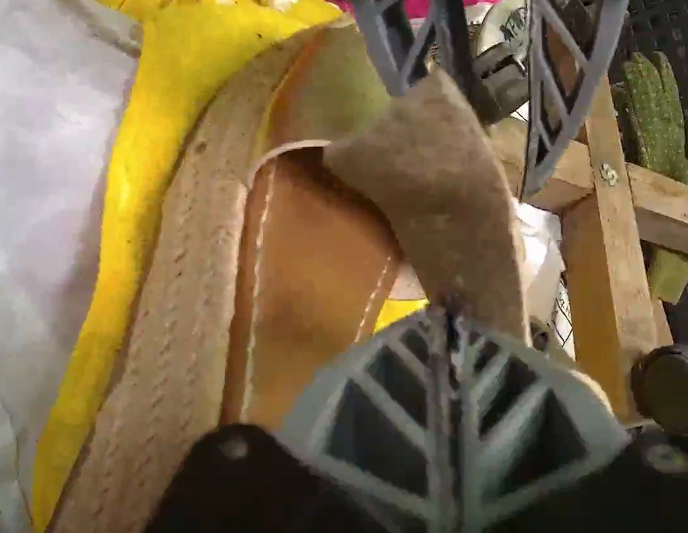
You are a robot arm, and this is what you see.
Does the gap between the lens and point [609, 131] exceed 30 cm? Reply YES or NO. YES.
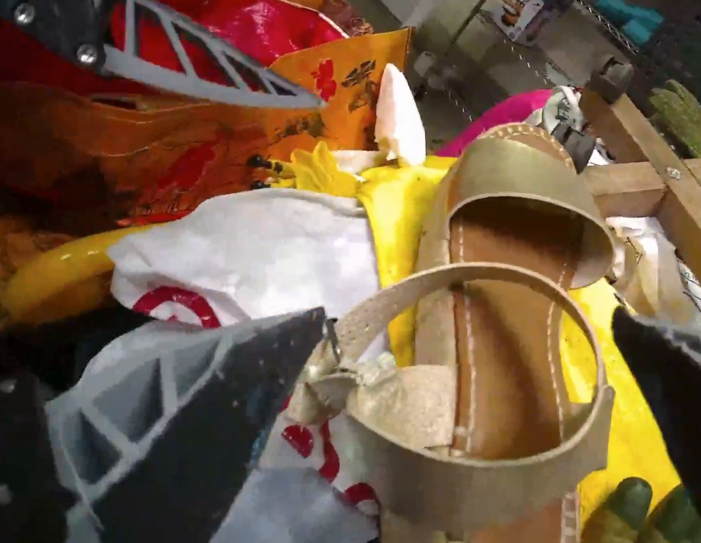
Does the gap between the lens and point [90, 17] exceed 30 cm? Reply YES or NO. NO.
